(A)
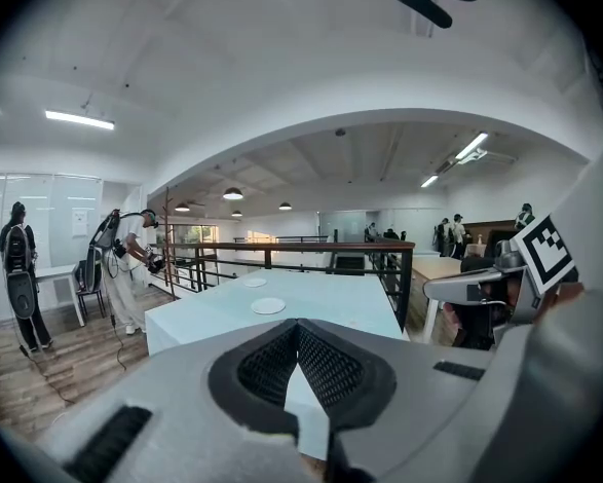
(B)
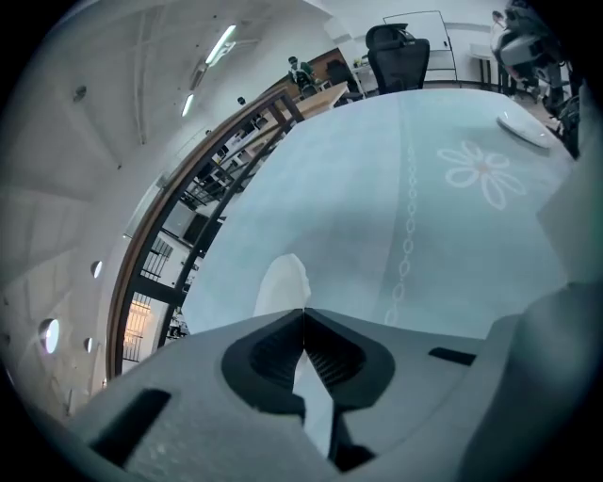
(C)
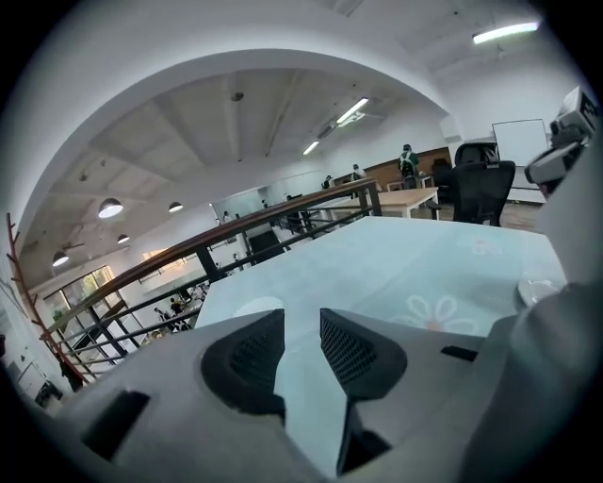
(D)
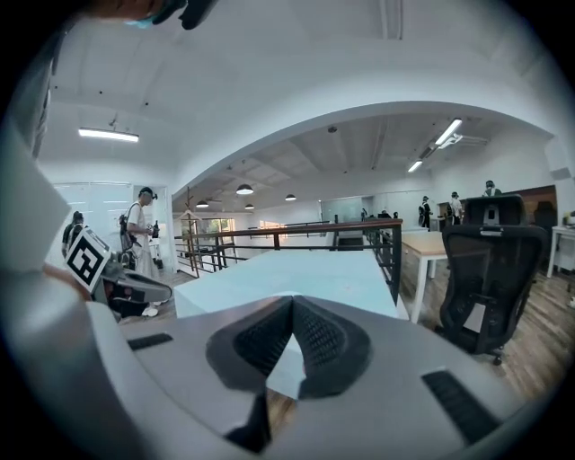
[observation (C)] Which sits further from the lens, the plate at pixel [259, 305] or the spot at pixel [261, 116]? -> the spot at pixel [261, 116]
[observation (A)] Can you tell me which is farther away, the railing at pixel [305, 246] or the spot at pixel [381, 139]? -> the spot at pixel [381, 139]
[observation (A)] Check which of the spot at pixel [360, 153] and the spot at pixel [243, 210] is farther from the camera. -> the spot at pixel [243, 210]
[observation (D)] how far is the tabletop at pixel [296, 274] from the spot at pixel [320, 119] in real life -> 154cm
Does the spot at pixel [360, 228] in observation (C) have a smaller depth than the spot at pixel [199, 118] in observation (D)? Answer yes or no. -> yes
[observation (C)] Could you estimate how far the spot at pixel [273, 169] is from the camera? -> 569cm
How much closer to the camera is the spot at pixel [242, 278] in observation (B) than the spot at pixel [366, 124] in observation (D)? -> 269cm
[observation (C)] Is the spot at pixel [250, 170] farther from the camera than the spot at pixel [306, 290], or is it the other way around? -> the spot at pixel [250, 170]
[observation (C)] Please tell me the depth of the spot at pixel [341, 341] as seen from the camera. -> 7cm
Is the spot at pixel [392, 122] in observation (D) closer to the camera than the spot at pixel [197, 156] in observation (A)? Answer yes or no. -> no
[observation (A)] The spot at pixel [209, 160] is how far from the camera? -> 177cm
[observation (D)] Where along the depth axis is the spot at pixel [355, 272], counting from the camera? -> 66cm
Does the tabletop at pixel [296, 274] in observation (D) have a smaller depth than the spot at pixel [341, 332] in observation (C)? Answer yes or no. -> no
